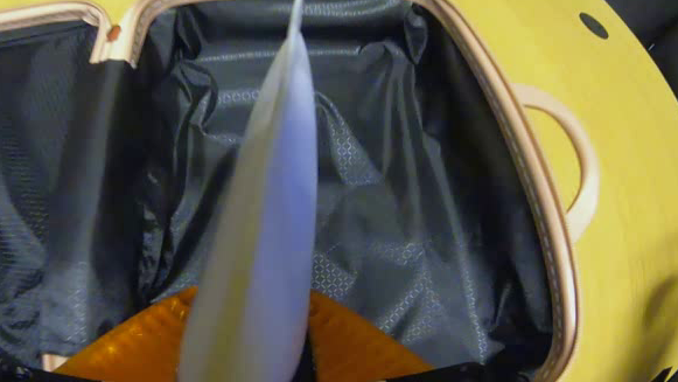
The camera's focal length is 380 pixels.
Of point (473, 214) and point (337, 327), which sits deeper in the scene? point (473, 214)
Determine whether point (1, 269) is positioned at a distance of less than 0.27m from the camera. yes
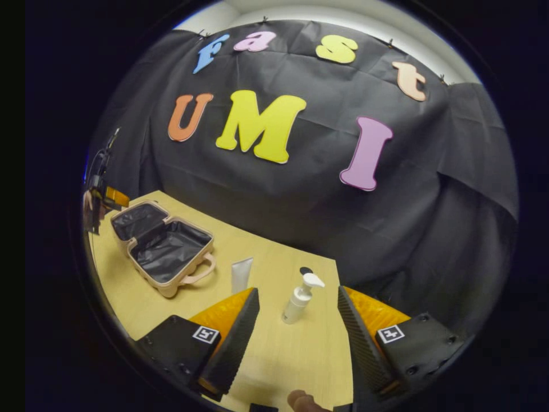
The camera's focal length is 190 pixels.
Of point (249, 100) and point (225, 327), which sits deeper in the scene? point (249, 100)
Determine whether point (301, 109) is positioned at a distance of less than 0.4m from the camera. no
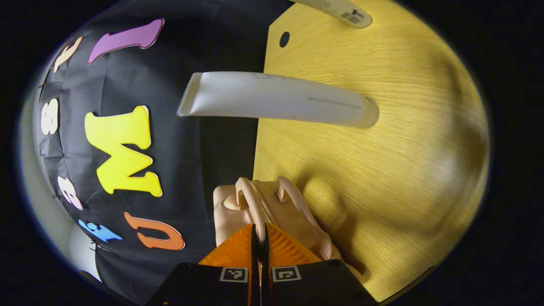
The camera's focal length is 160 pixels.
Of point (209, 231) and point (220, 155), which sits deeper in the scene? point (209, 231)
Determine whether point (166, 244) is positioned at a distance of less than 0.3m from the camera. no
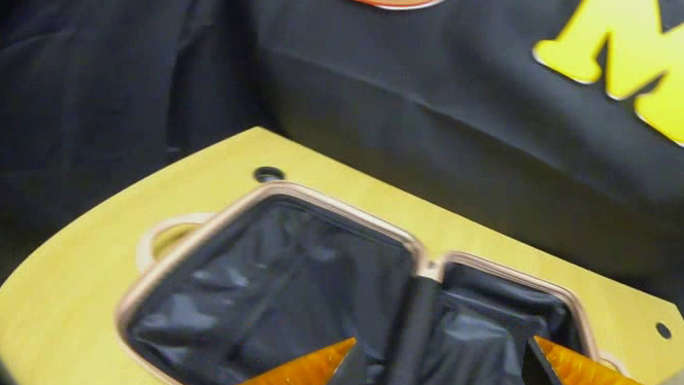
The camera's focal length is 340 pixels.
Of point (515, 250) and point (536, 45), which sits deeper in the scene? point (515, 250)
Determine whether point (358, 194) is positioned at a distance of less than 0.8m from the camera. yes
